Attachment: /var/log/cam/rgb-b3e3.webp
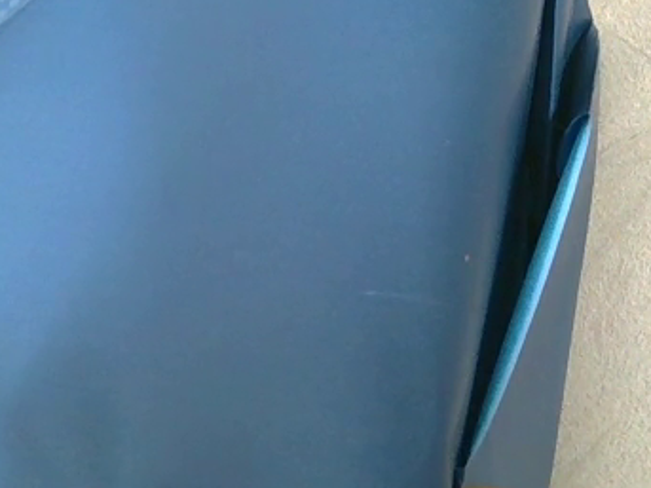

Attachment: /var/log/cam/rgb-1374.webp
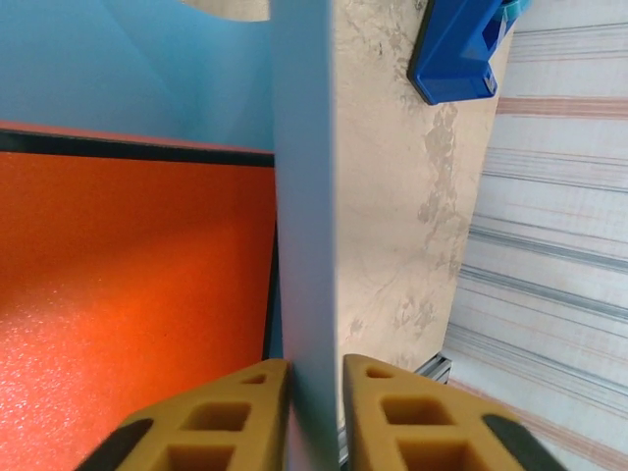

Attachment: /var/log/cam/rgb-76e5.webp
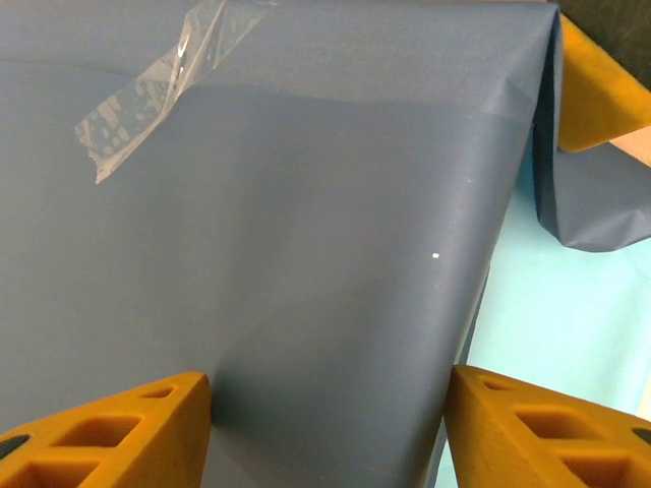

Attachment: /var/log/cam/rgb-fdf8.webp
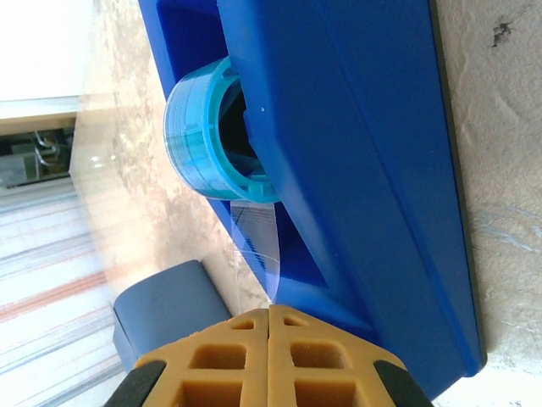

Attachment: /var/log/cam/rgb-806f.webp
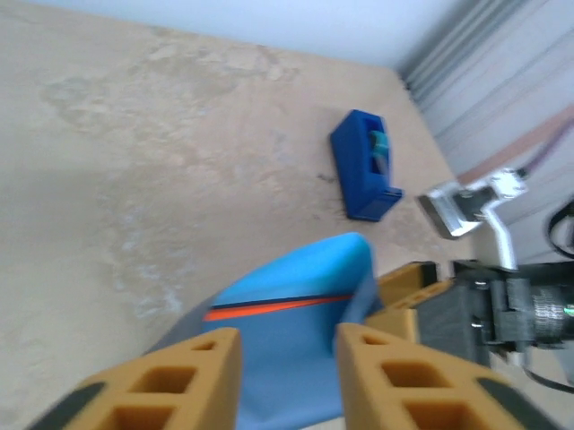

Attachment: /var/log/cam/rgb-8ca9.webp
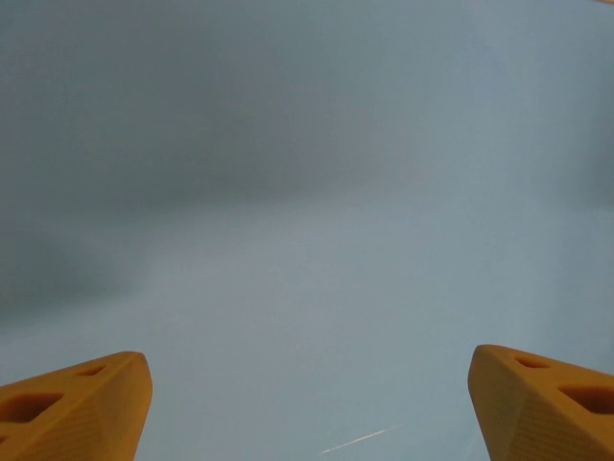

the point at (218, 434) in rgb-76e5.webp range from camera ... 9 centimetres.
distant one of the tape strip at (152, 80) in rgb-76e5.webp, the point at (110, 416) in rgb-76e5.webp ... The tape strip at (152, 80) in rgb-76e5.webp.
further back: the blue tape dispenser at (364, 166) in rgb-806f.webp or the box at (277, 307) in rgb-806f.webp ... The blue tape dispenser.
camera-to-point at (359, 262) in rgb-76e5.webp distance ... 8 centimetres.
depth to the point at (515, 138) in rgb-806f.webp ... 66 centimetres.
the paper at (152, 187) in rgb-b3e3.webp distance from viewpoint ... 10 centimetres.
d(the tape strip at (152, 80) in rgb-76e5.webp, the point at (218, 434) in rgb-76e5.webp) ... 9 centimetres.
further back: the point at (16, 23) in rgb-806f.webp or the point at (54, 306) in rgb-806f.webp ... The point at (16, 23) in rgb-806f.webp.
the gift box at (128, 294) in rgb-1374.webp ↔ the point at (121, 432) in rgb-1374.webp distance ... 6 centimetres.
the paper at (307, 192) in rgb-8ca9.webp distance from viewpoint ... 14 centimetres.
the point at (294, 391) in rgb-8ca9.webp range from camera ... 15 centimetres.
